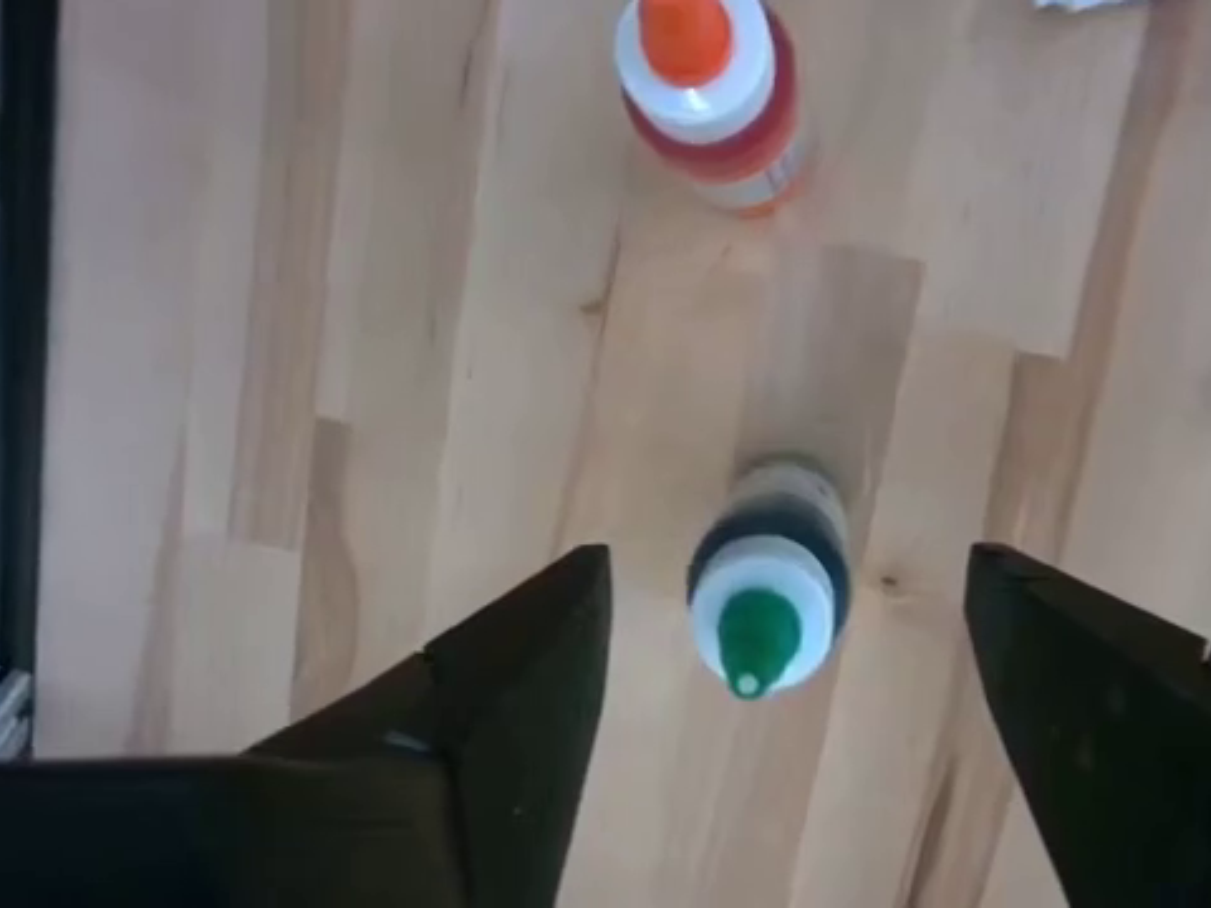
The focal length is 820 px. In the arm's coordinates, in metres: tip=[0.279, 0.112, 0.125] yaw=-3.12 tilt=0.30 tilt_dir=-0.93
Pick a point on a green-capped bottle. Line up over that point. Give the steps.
Green-capped bottle: at (768, 601)
Going straight down, the gripper lands at: (845, 458)
Error right in the picture ≈ -0.010 m
Error up in the picture ≈ -0.013 m
Picture right, in the arm's axes = (cos(yaw), sin(yaw)) = (cos(-3.12), sin(-3.12)) = (-1.000, -0.022)
Picture up, in the arm's axes = (-sin(yaw), cos(yaw)) = (0.022, -1.000)
Move = error right × picture right + error up × picture up = -0.010 × (-1.000, -0.022) + (-0.013) × (0.022, -1.000) = (0.010, 0.013) m
Target = tip + move = (0.279, 0.112) + (0.010, 0.013) = (0.289, 0.125) m
Distance to move = √(0.010² + 0.013²) = 0.016 m
Lined up already (within 0.02 m)? 0.016 < 0.02, so yes
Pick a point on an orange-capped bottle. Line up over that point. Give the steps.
Orange-capped bottle: at (715, 92)
Going straight down, the gripper lands at: (845, 458)
Error right in the picture ≈ -0.019 m
Error up in the picture ≈ 0.075 m
Picture right, in the arm's axes = (cos(yaw), sin(yaw)) = (cos(-3.12), sin(-3.12)) = (-1.000, -0.022)
Picture up, in the arm's axes = (-sin(yaw), cos(yaw)) = (0.022, -1.000)
Move = error right × picture right + error up × picture up = -0.019 × (-1.000, -0.022) + 0.075 × (0.022, -1.000) = (0.021, -0.075) m
Target = tip + move = (0.279, 0.112) + (0.021, -0.075) = (0.300, 0.037) m
Distance to move = √(0.021² + (-0.075)²) = 0.078 m
Lined up already (within 0.02 m)? 0.078 ≥ 0.02, so no
